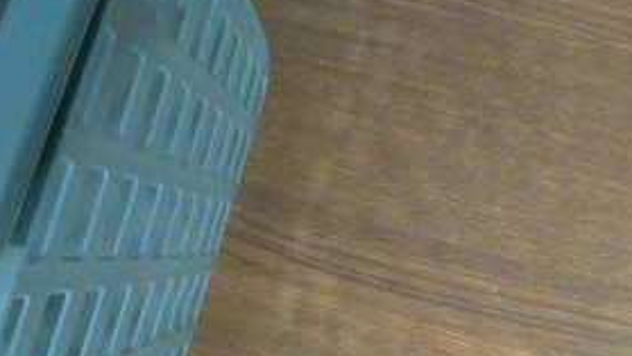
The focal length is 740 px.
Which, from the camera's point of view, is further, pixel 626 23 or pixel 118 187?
pixel 626 23

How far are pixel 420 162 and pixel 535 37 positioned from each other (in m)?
0.099

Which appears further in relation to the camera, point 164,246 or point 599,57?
point 599,57

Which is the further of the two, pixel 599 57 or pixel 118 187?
pixel 599 57

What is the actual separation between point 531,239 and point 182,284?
186mm

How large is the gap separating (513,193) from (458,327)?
0.264ft

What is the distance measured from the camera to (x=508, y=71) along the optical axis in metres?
0.414

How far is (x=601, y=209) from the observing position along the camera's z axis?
1.290ft

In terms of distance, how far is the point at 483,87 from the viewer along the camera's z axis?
0.415 metres

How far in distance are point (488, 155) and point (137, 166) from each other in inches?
8.66

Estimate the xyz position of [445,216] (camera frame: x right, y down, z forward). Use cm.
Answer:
(7.4, 2.2, 41.0)

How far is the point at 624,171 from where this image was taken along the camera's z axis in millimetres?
393

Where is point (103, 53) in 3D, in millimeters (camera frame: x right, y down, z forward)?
(-55, -33, 205)

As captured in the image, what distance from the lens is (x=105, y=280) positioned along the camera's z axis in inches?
9.98

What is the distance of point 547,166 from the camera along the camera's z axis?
15.83 inches

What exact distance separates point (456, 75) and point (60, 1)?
0.297m

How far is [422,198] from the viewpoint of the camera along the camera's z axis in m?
0.414

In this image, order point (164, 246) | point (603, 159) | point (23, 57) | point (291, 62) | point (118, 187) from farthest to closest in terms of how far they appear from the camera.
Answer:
point (291, 62) > point (603, 159) > point (164, 246) > point (118, 187) > point (23, 57)

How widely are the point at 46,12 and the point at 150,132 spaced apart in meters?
0.106

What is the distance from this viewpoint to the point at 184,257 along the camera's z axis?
350mm

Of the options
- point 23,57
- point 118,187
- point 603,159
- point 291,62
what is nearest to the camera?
point 23,57

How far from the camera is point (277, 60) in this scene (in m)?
0.441

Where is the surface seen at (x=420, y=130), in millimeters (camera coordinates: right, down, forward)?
(61, -27, 419)
